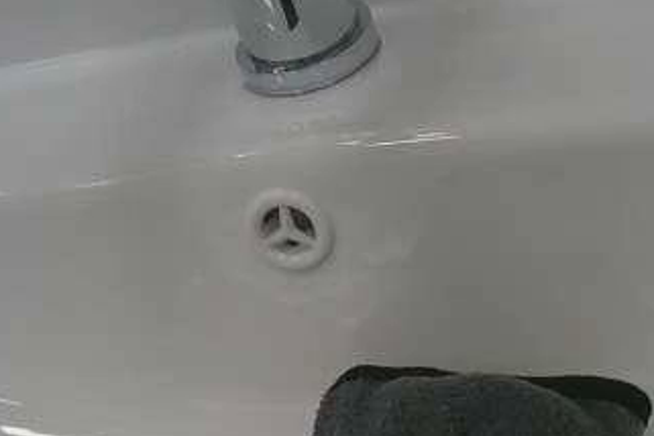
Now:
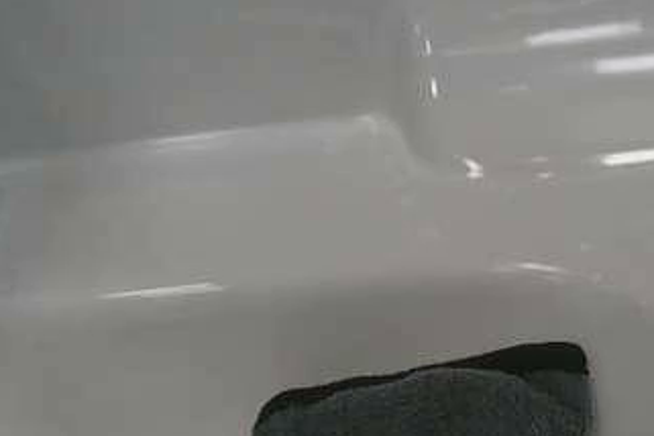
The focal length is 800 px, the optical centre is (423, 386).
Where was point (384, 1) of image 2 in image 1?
out of view
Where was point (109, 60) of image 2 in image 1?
out of view
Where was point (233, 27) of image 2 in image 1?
out of view
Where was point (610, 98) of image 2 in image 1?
out of view
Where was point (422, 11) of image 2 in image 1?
out of view
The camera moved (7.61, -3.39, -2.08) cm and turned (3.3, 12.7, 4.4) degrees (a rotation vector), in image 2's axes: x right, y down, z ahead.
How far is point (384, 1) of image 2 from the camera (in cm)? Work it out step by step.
Same point in image 1: out of view, so can't triangulate
Estimated depth ≈ 27.2 cm
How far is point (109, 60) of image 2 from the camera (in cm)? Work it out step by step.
Same point in image 1: out of view, so can't triangulate
Estimated depth ≈ 28.0 cm
